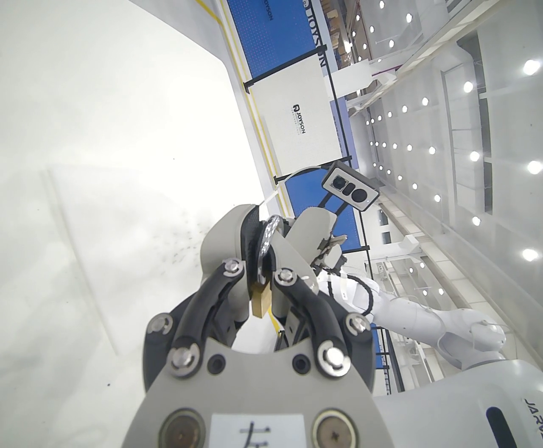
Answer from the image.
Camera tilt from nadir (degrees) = 71
